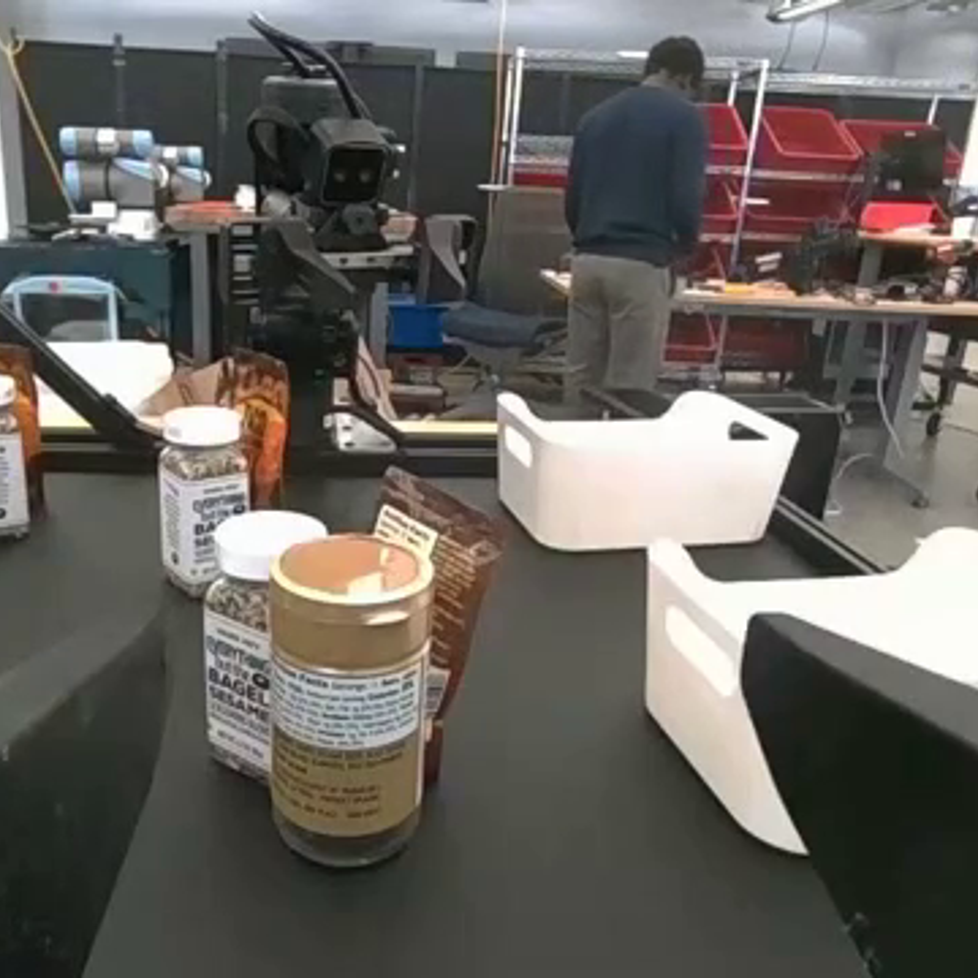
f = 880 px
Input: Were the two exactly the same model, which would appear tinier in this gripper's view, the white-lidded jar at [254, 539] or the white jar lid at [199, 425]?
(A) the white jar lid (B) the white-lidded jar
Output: A
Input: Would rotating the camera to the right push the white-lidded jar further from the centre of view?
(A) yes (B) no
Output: A
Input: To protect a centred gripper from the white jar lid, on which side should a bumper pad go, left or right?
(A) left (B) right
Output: A
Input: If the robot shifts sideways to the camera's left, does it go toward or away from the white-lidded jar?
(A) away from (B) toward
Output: B
